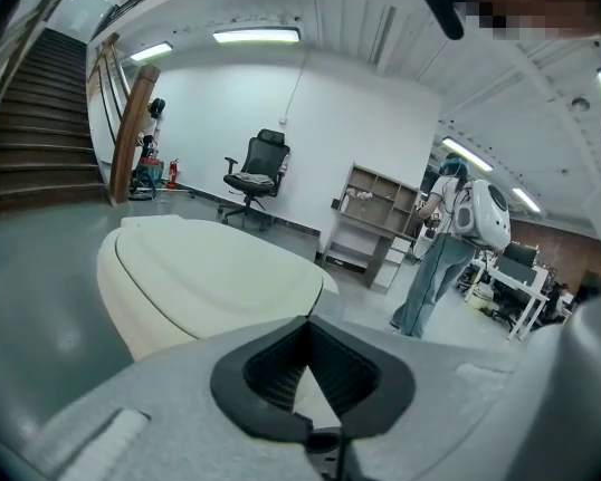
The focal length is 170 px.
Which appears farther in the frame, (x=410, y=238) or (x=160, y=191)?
(x=160, y=191)

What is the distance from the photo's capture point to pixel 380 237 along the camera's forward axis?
1979mm

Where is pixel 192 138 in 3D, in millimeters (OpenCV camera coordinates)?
(-1696, -1563, 2142)

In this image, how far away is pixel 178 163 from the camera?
7.429ft

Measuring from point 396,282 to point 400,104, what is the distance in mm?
2458

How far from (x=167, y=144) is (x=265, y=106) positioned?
1.834 meters

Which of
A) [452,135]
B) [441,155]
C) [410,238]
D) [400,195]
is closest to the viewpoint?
[410,238]

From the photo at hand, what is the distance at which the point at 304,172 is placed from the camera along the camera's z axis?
2.031 meters

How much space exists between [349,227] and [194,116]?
2.896m

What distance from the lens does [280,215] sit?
7.286 feet

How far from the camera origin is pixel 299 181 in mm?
2067

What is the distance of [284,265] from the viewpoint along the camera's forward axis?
0.703 feet

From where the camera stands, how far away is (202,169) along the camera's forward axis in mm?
2237

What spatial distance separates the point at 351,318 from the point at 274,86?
2909 mm

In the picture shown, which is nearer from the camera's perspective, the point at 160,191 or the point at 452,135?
the point at 160,191

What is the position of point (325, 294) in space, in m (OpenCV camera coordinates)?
(0.028, 0.060, 0.184)

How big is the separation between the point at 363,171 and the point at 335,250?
40.32 inches

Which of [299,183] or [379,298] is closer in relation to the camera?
[379,298]

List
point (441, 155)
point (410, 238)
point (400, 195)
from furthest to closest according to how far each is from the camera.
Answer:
point (441, 155), point (400, 195), point (410, 238)

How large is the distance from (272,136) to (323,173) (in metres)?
0.799

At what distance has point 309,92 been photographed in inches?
69.33

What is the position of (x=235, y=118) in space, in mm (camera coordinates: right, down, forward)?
(-942, -1711, 1991)

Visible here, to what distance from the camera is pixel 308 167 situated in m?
2.009
